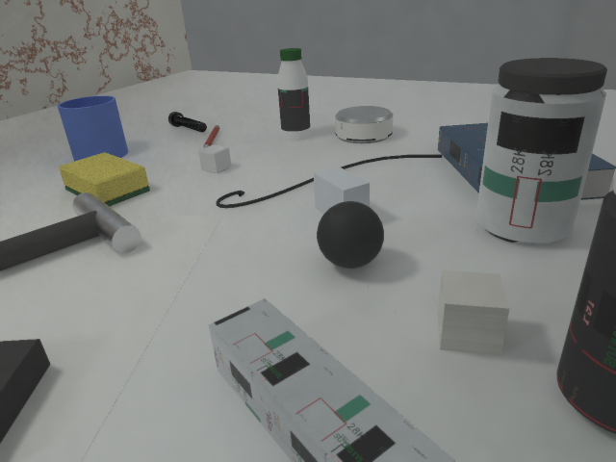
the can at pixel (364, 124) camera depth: 65 cm
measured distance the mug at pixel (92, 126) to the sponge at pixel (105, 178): 16 cm
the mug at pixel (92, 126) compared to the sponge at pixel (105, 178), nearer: the sponge
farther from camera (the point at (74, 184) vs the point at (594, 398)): the point at (74, 184)
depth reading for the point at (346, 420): 21 cm
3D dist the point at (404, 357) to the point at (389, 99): 69 cm
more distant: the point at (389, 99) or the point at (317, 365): the point at (389, 99)
